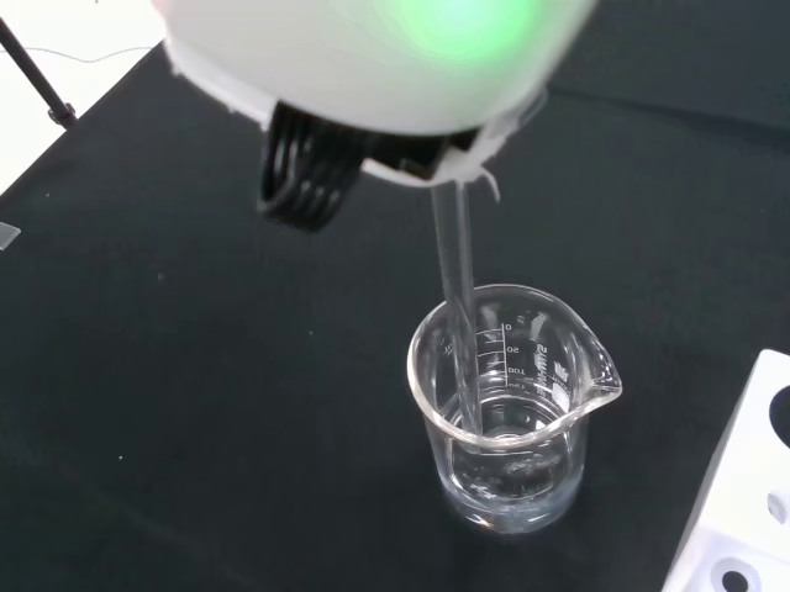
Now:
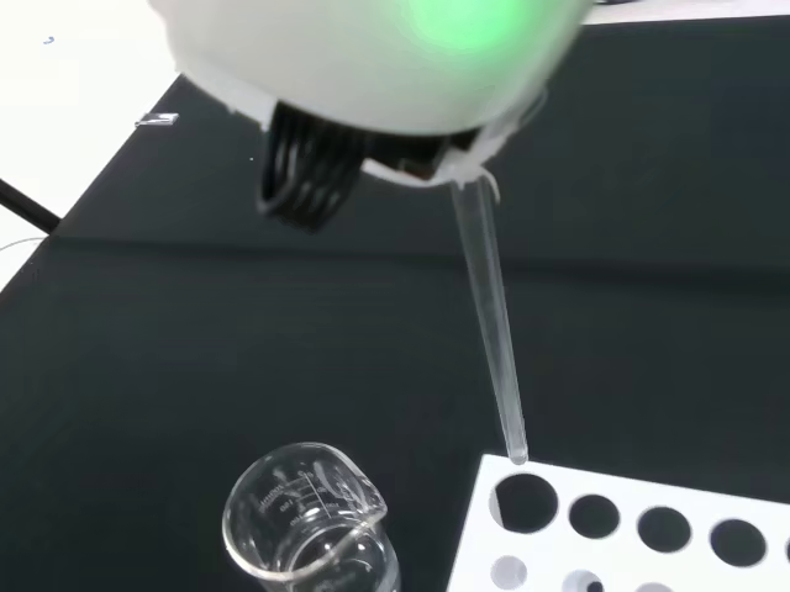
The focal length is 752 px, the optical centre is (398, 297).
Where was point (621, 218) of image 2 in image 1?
out of view
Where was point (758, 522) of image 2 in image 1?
out of view
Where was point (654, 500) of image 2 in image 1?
out of view
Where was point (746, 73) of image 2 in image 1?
out of view
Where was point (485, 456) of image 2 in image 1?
[764, 351]
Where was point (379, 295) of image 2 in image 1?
[581, 141]
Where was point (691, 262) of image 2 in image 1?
out of view
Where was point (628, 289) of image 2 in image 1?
out of view
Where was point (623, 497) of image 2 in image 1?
out of view
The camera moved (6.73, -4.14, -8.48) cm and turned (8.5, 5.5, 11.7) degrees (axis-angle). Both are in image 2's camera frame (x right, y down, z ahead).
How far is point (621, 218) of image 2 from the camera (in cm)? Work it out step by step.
Same point in image 1: out of view, so can't triangulate
Depth by eye ≈ 57.3 cm
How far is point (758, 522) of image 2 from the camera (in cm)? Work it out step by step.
Same point in image 1: out of view, so can't triangulate
Depth by eye ≈ 31.6 cm
